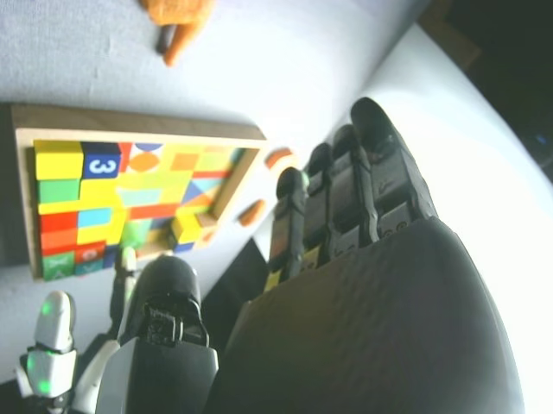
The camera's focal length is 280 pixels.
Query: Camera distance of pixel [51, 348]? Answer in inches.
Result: ~9.2 in
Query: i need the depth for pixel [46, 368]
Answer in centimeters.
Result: ~23.2 cm
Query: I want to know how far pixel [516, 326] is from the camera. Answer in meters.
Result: ~0.559 m
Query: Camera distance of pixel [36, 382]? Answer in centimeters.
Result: ~23.3 cm
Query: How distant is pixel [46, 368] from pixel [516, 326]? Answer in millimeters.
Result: ~745 mm
